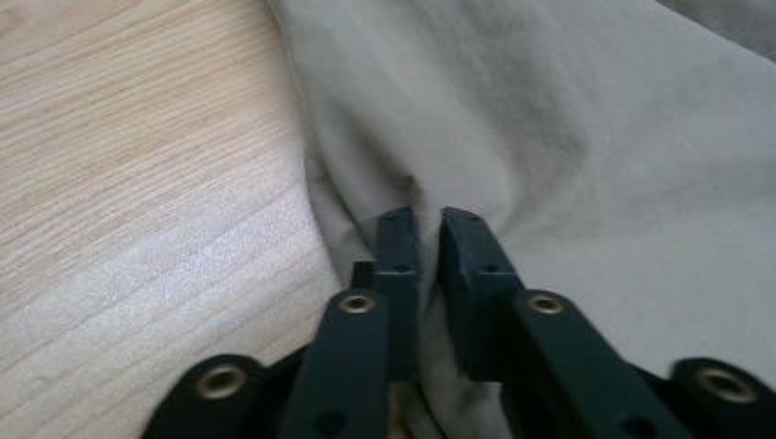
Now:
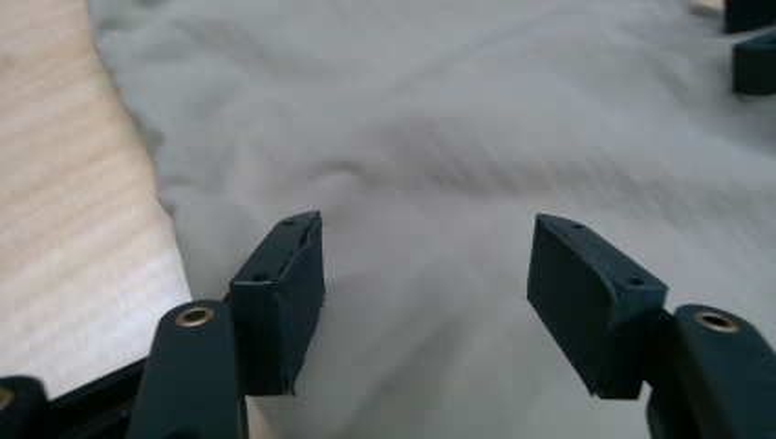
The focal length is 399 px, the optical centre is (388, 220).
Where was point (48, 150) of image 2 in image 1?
[67, 141]
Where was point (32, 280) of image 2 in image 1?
[48, 316]
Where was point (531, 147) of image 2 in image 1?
[654, 175]
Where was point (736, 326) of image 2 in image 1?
on the gripper
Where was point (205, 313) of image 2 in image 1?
on the gripper
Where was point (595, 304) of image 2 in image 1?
on the gripper
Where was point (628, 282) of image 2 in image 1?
on the gripper
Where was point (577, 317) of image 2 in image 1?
on the gripper
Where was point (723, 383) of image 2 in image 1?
on the gripper
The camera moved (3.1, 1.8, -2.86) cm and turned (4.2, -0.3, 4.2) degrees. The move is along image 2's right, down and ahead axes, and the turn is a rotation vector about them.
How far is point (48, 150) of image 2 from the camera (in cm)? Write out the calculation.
Same point in image 1: (67, 141)
Lens distortion: small
Corrected for the turn = (67, 141) rotated by (-4.2, 0.3, -4.2) degrees = (70, 194)
Shift in y = 194 - 150 = 44 px
Pixels from centre = 194 - 220 = -26 px
Depth = (focal length * move down - pixels from centre * move ahead) / shift = (399 * 1.8 - (-26) * (-2.86)) / 44 = (718.2 - 74.36) / 44 = 643.84 / 44 = 14.6 cm
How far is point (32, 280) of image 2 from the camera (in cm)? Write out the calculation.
Same point in image 1: (48, 316)
Lens distortion: small
Corrected for the turn = (48, 316) rotated by (-4.2, 0.3, -4.2) degrees = (53, 372)
Shift in y = 372 - 280 = 92 px
Pixels from centre = 372 - 220 = 152 px
Depth = (focal length * move down - pixels from centre * move ahead) / shift = (399 * 1.8 - 152 * (-2.86)) / 92 = (718.2 - (-434.72)) / 92 = 1152.92 / 92 = 12.5 cm
